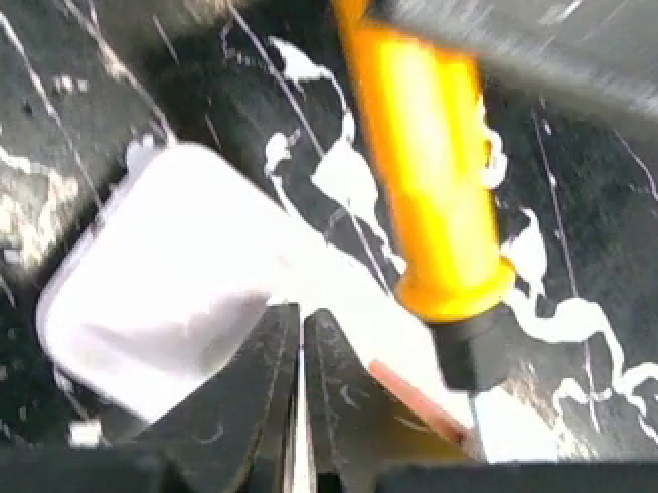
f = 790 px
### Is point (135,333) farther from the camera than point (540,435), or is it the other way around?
Of point (135,333) and point (540,435), the more distant from the viewpoint is point (540,435).

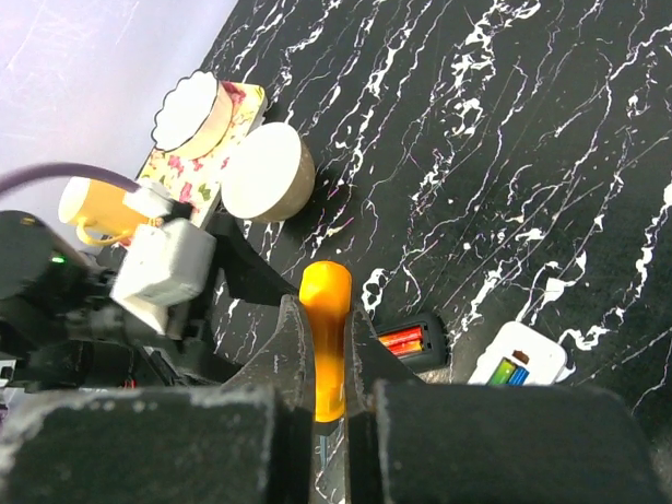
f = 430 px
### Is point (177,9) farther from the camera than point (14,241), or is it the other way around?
Of point (177,9) and point (14,241), the more distant from the viewpoint is point (177,9).

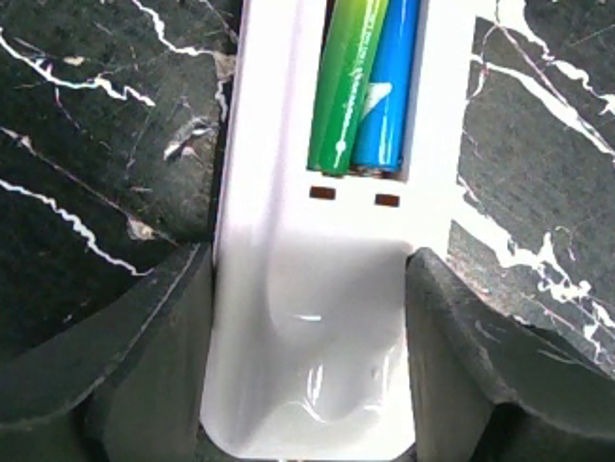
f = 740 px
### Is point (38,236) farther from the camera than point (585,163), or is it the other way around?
Of point (38,236) and point (585,163), the more distant from the viewpoint is point (585,163).

